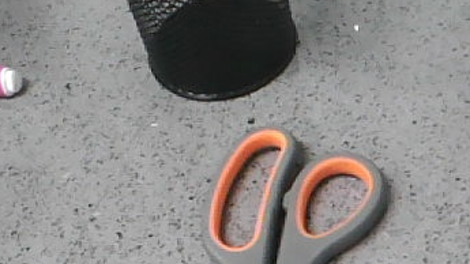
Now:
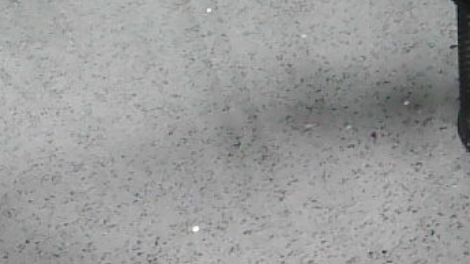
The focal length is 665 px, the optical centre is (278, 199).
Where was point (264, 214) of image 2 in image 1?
out of view
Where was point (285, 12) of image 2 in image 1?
out of view
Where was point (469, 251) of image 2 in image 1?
[173, 186]
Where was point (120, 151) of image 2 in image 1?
out of view
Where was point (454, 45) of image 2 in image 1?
out of view
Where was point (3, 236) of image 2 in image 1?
out of view
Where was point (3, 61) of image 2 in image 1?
out of view
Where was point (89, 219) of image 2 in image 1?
out of view
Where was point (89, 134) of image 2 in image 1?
out of view
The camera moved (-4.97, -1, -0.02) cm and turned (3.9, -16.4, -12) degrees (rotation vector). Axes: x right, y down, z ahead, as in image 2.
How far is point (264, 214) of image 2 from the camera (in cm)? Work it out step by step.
Same point in image 1: out of view, so can't triangulate
Depth by eye ≈ 36.1 cm
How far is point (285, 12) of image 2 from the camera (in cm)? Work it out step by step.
Same point in image 1: out of view, so can't triangulate
Depth by eye ≈ 49.4 cm
